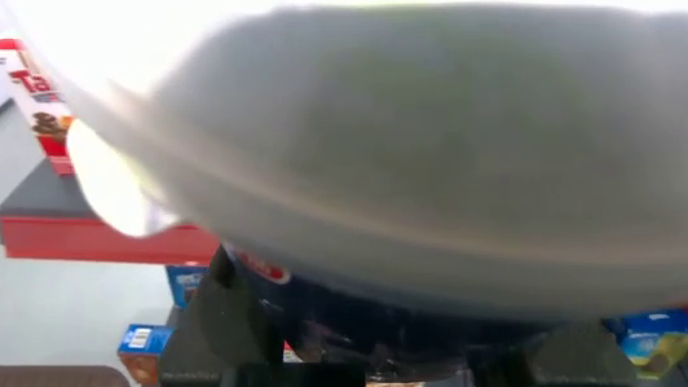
- distance camera pixel (7, 294)
- 1.24 meters.
- Which one is farther, camera-wise: pixel (48, 111) or pixel (669, 334)?
- Pixel (669, 334).
- Taking 0.5 meters as the threshold, is pixel (17, 293) beyond it from the camera? Reply YES or NO.
- YES.
- Which is the closer of the two, pixel (10, 291) or pixel (179, 238)?
- Pixel (179, 238).
- Depth reading at pixel (22, 275)?
- 1.30 meters.
- Can you measure pixel (7, 294) to pixel (669, 334)?
- 1.58 meters.
- Pixel (17, 293) is how far from pixel (10, 291)?
- 0.02 meters.
